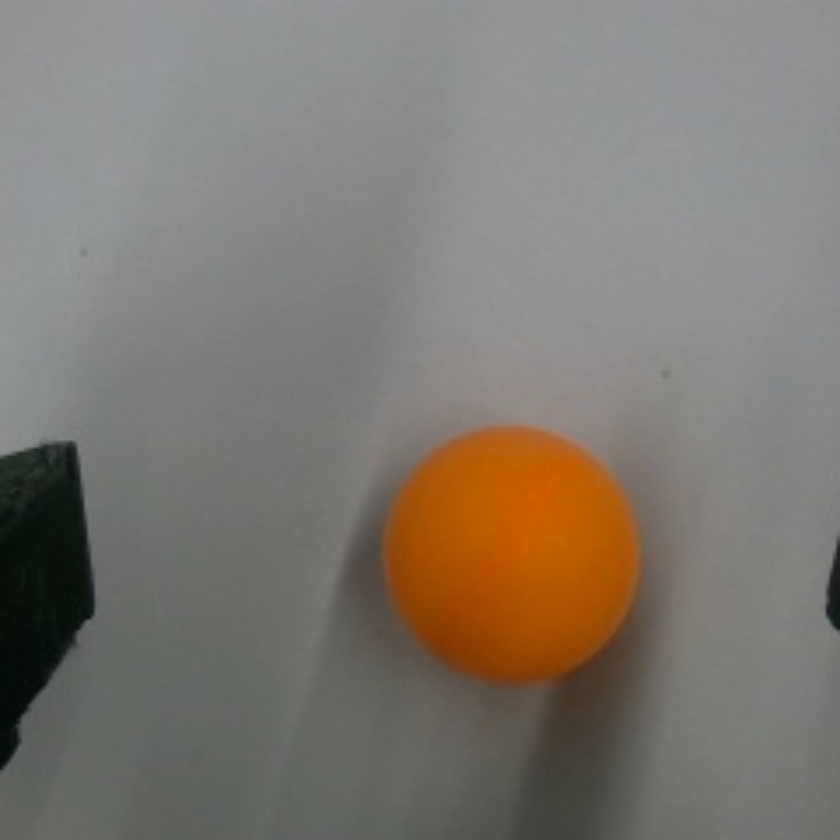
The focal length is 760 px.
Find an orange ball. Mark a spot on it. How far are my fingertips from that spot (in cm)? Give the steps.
Where the fingertips would meet: at (456, 470), depth ≈ 11.4 cm
Orange ball: at (512, 533), depth ≈ 11.0 cm
Forward = object depth - fingertip depth = 11.0 - 11.4 = -0.4 cm
Right of the fingertips ≈ 0.8 cm
Down from the fingertips ≈ 0.9 cm
Distance = sqrt(forward^2 + right^2 + down^2) = sqrt((-0.4)^2 + 0.8^2 + 0.9^2) = 1.3 cm
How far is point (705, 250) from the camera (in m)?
0.152
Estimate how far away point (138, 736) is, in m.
0.149
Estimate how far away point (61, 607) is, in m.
0.078
